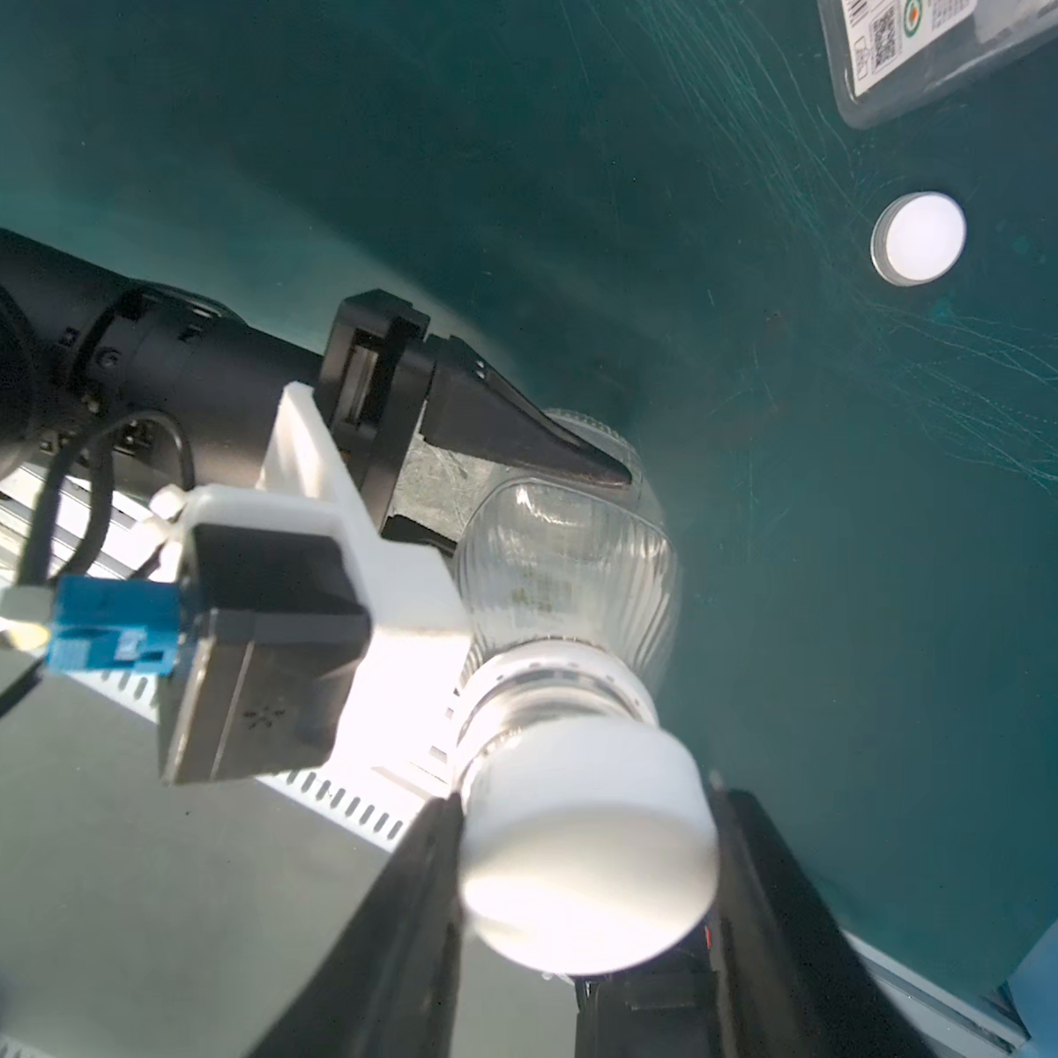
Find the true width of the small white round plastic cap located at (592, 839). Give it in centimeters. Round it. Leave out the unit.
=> 4
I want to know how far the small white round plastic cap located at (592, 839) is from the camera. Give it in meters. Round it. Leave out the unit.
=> 0.08
